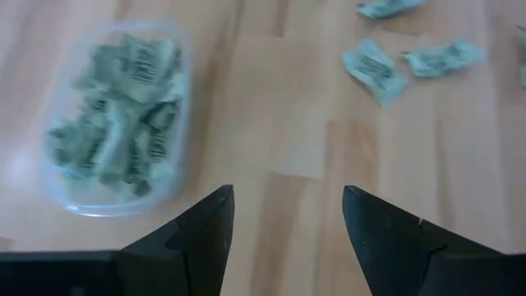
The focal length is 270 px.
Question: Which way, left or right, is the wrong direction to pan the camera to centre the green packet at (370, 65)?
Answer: left

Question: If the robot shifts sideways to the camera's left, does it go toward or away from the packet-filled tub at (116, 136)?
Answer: toward

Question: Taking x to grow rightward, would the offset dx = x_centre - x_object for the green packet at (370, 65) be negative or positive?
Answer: negative

